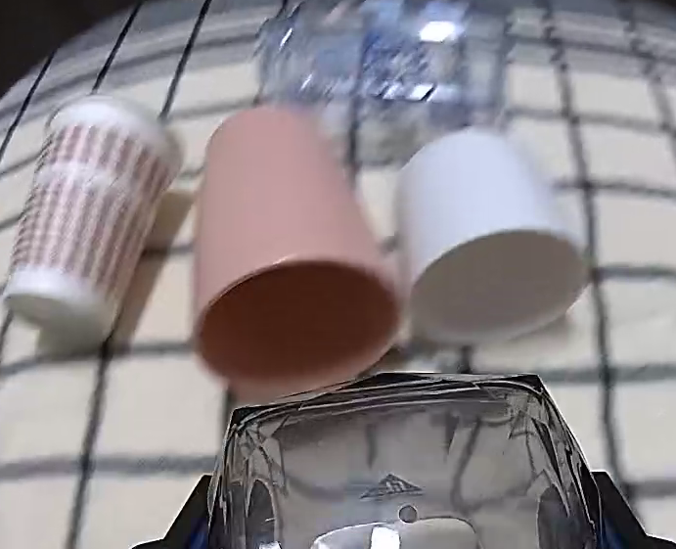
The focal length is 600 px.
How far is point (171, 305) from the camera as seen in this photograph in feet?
0.87

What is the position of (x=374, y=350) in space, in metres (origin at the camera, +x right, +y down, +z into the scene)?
(0.013, 0.028, 0.223)

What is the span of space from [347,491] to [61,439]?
0.18m

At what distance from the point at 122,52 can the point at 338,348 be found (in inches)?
11.96

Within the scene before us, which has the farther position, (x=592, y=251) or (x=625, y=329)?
(x=592, y=251)

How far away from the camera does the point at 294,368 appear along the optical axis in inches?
9.05

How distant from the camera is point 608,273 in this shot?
0.827ft

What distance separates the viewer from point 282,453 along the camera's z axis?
0.10 metres

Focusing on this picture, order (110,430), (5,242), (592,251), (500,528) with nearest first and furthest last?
(500,528) < (110,430) < (592,251) < (5,242)

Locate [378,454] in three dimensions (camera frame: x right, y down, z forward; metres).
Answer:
(0.006, 0.030, 0.097)

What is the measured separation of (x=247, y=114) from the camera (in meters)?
0.25

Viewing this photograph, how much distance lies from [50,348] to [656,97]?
362 mm

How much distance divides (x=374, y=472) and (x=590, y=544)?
1.46 inches

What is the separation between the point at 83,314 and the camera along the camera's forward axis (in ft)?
0.75

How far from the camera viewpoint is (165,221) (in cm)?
29.5

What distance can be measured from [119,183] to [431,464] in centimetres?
19.6

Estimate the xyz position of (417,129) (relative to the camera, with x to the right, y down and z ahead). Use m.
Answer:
(0.038, -0.071, 0.290)

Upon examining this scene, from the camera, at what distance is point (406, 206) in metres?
0.22

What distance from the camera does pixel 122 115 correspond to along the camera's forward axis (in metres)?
0.25

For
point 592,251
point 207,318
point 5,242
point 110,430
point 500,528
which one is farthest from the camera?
point 5,242

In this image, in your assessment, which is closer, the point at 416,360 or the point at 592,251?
the point at 416,360

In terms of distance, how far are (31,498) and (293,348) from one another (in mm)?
128

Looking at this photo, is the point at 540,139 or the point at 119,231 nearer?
the point at 119,231
